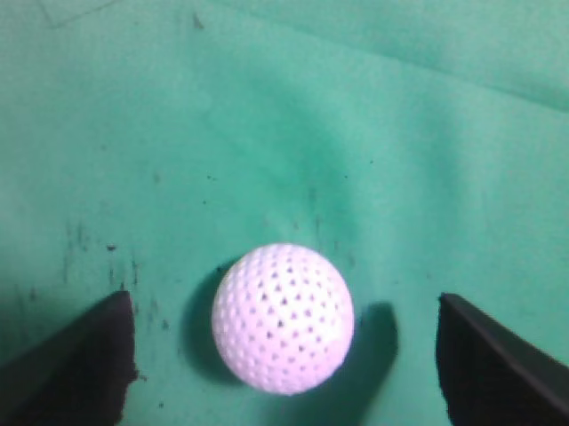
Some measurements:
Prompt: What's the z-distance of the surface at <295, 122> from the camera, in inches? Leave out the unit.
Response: 5.6

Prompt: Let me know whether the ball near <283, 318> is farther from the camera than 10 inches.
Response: No

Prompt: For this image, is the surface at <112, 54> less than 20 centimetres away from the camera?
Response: Yes

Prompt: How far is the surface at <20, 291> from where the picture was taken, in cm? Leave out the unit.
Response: 13.8

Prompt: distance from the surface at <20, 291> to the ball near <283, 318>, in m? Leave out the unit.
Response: 0.086

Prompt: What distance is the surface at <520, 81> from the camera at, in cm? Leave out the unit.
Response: 15.0

